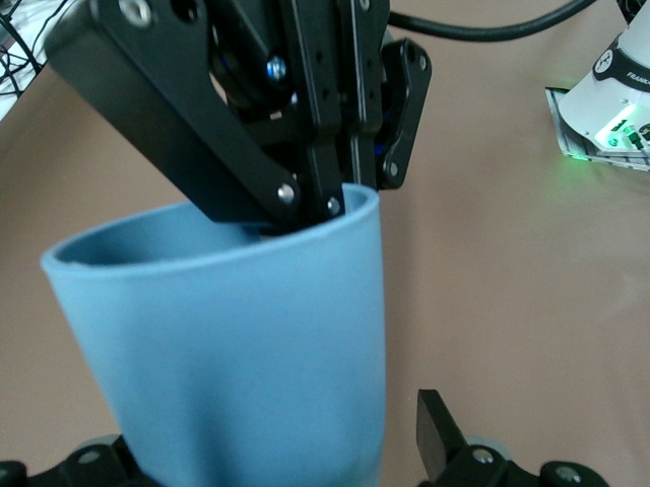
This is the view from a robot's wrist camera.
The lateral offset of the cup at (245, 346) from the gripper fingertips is 0.9cm left.
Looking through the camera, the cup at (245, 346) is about 9.1cm away.
